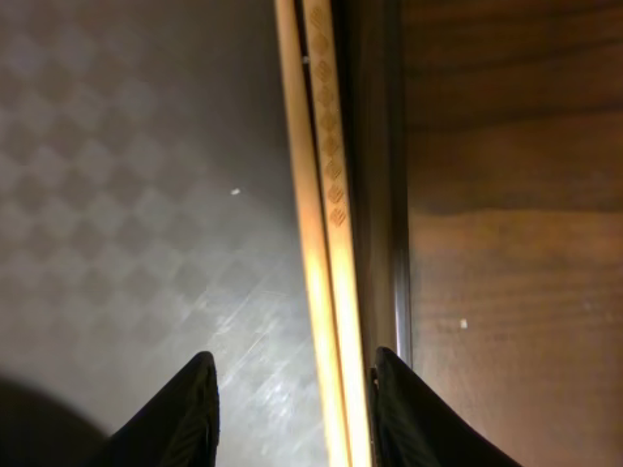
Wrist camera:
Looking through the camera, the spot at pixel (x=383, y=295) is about 13.9 centimeters away.
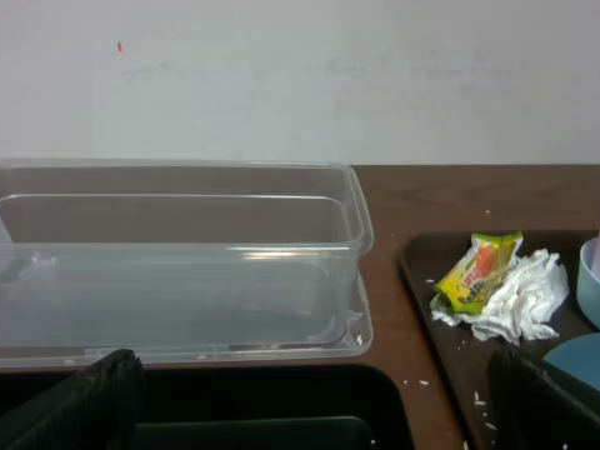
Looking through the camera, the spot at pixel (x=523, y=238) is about 42.2 centimeters away.
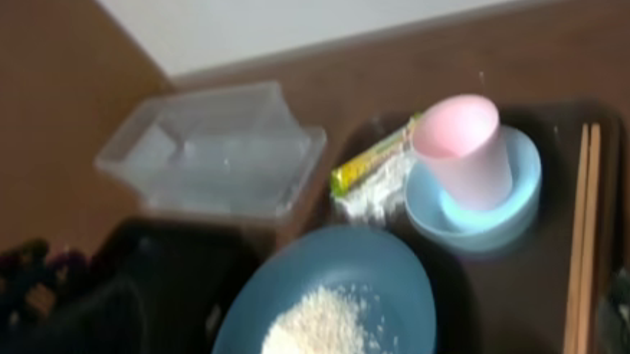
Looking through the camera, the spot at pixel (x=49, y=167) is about 97.3 centimeters away.
